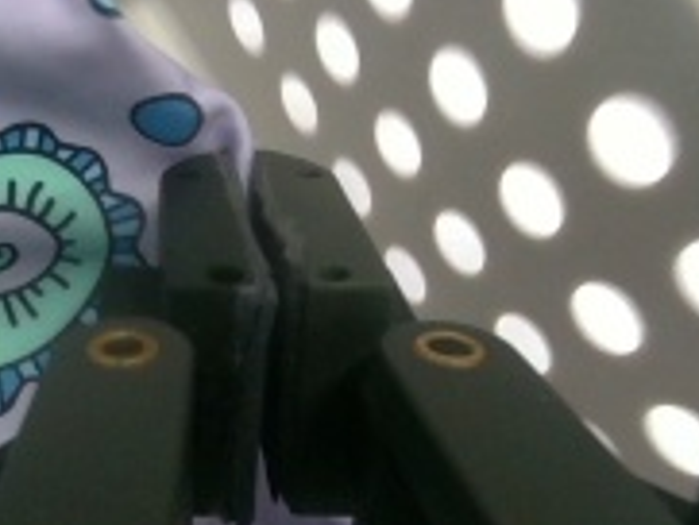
### Work out how far the spot at pixel 554,349 is from the camera's viewpoint. Tell me briefly.
I'd say 10.8cm.

### Please determine how far apart the spot at pixel 90,364 and the spot at pixel 1,318 are. Tell me briefly.
roughly 3.2cm

### Estimate the distance between the camera and the spot at pixel 17,268. Tell me briefly.
It's about 10.0cm away.

### camera to the spot at pixel 542,252 distance pls
Tell me briefly.
10.1cm.

### How far would I have to move to get from the spot at pixel 585,380 to the spot at pixel 554,349 in a straight line? Tell me briefly.
Around 0.5cm, point to point.

